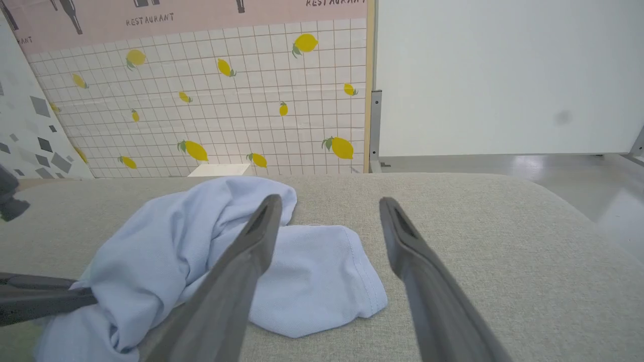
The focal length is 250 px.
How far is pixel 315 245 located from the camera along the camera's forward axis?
0.873 feet

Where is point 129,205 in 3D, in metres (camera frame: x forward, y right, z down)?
(0.391, -0.311, 0.041)

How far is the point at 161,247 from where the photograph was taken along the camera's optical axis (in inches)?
8.59

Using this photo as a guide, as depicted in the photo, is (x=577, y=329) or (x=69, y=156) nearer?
(x=577, y=329)

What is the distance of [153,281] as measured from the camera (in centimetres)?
20.4

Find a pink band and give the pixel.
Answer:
(201, 14)

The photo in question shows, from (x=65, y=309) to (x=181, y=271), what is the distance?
87mm

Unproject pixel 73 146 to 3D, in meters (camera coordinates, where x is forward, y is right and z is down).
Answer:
(1.046, -1.098, -0.152)

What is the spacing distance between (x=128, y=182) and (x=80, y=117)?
0.825 meters

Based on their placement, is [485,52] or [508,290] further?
[485,52]

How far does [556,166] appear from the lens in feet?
3.695

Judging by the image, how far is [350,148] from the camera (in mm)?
947

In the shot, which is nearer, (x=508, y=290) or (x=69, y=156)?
(x=508, y=290)

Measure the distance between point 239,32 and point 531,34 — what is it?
1028 mm

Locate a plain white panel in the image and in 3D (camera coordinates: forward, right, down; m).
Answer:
(503,76), at (0.940, 0.705, -0.406)

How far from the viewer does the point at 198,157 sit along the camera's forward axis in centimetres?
102.5

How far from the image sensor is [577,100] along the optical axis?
37.57 inches

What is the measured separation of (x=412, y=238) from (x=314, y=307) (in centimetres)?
17.1

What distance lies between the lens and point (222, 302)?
0.065 metres
